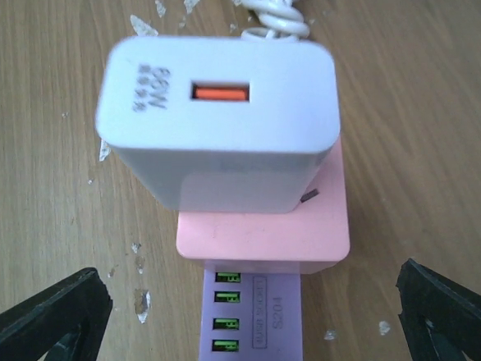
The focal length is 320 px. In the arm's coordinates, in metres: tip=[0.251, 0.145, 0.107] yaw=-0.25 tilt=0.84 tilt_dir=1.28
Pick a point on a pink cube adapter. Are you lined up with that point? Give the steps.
Pink cube adapter: pixel (263, 235)
Where the gripper would land if it went straight down: (248, 292)
Offset right in the picture ~ 0.004 m
Offset up in the picture ~ 0.017 m
Picture right, in the arm's axes = (cos(yaw), sin(yaw)) = (cos(-0.25), sin(-0.25)) = (0.969, -0.247)
Picture up, in the arm's axes = (-sin(yaw), cos(yaw)) = (0.247, 0.969)
Move = offset right * picture right + offset up * picture up = 0.004 * (0.969, -0.247) + 0.017 * (0.247, 0.969) = (0.008, 0.015) m
Goal = tip + move = (0.251, 0.145) + (0.008, 0.015) = (0.259, 0.160) m
Length of the move = sqrt(0.008**2 + 0.015**2) = 0.017 m
Lined up (within 0.02 m)? 0.017 < 0.02, so yes
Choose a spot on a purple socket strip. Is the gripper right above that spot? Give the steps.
Purple socket strip: pixel (254, 321)
Where the gripper would land if it went straight down: (248, 292)
Offset right in the picture ~ 0.003 m
Offset up in the picture ~ -0.013 m
Picture right, in the arm's axes = (cos(yaw), sin(yaw)) = (cos(-0.25), sin(-0.25)) = (0.969, -0.247)
Picture up, in the arm's axes = (-sin(yaw), cos(yaw)) = (0.247, 0.969)
Move = offset right * picture right + offset up * picture up = 0.003 * (0.969, -0.247) + (-0.013) * (0.247, 0.969) = (0.000, -0.013) m
Goal = tip + move = (0.251, 0.145) + (0.000, -0.013) = (0.251, 0.132) m
Length of the move = sqrt(0.000**2 + (-0.013)**2) = 0.013 m
Lined up (within 0.02 m)? 0.013 < 0.02, so yes
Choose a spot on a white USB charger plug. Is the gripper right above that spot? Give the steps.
White USB charger plug: pixel (221, 133)
Where the gripper would land if it went straight down: (248, 292)
Offset right in the picture ~ -0.008 m
Offset up in the picture ~ 0.027 m
Picture right, in the arm's axes = (cos(yaw), sin(yaw)) = (cos(-0.25), sin(-0.25)) = (0.969, -0.247)
Picture up, in the arm's axes = (-sin(yaw), cos(yaw)) = (0.247, 0.969)
Move = offset right * picture right + offset up * picture up = -0.008 * (0.969, -0.247) + 0.027 * (0.247, 0.969) = (-0.001, 0.028) m
Goal = tip + move = (0.251, 0.145) + (-0.001, 0.028) = (0.250, 0.173) m
Length of the move = sqrt((-0.001)**2 + 0.028**2) = 0.028 m
Lined up (within 0.02 m)? 0.028 >= 0.02, so no
